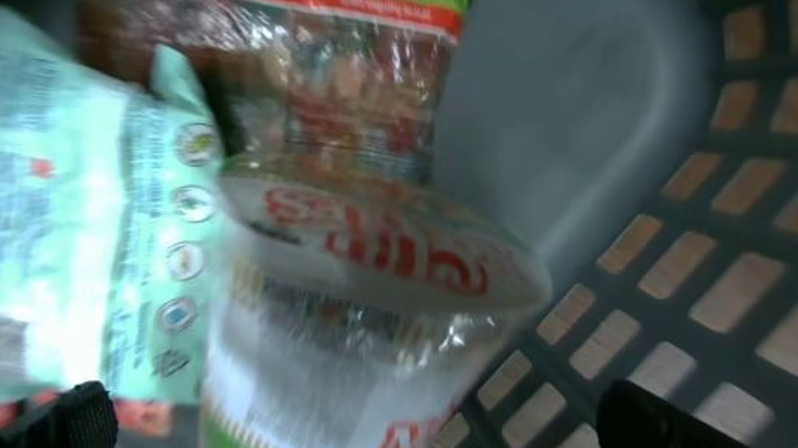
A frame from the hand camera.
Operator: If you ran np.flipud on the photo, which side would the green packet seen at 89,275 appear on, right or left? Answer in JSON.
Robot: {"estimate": "left"}
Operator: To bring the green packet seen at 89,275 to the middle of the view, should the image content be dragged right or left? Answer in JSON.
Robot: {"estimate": "right"}
